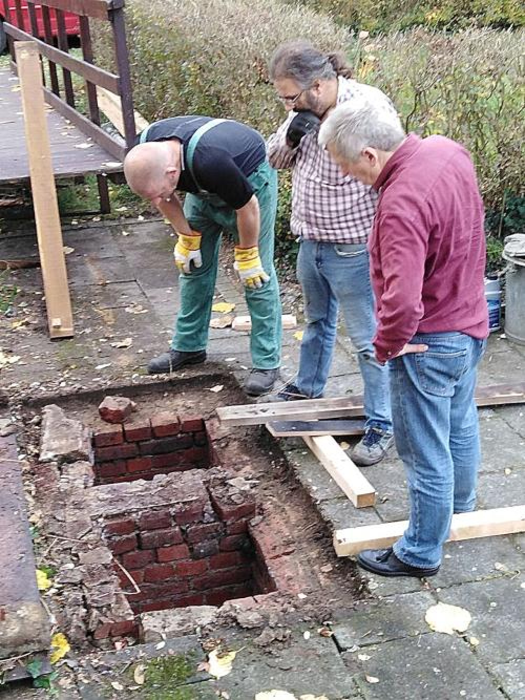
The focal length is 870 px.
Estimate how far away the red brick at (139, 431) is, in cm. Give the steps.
Opposite edges: (124, 434), (151, 430)
Physical span ~ 15.5 cm
Span in pixels = sqrt((151 - 124)**2 + (434 - 430)**2) = 27 px
Depth = focal length * physical span / span in pixels = 870 * 15.5 / 27 = 499.4 cm
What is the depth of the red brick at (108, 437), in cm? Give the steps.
Opposite edges: (92, 437), (123, 434)
Physical span ~ 17.4 cm
Span in pixels = sqrt((123 - 92)**2 + (437 - 434)**2) = 31 px
Depth = focal length * physical span / span in pixels = 870 * 17.4 / 31 = 488.3 cm
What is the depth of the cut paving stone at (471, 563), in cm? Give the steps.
Opposite edges: (430, 582), (524, 569)
Physical span ~ 39.2 cm
Span in pixels = sqrt((524 - 430)**2 + (582 - 569)**2) = 95 px
Depth = focal length * physical span / span in pixels = 870 * 39.2 / 95 = 359.0 cm
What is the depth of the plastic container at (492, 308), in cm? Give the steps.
Opposite edges: (492, 278), (495, 331)
Physical span ~ 34.8 cm
Span in pixels = sqrt((495 - 492)**2 + (331 - 278)**2) = 53 px
Depth = focal length * physical span / span in pixels = 870 * 34.8 / 53 = 571.2 cm
